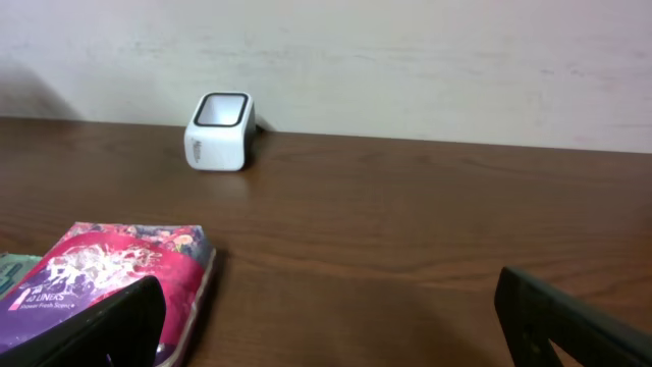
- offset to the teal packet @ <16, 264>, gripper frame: left 26.3 cm, down 11.0 cm, forward 15.2 cm
